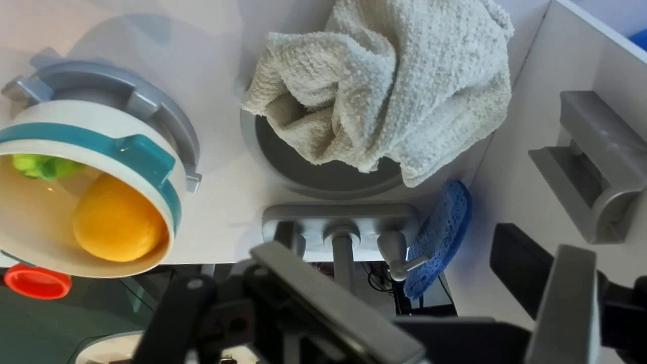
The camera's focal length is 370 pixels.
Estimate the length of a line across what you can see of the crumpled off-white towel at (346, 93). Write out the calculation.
Physical size ≈ 17.2 cm
Edges: (246, 93), (511, 93)
Apparent size = 511 − 246 = 265 px
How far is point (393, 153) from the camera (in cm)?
19.8
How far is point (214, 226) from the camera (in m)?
0.38
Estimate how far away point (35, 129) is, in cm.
20.3
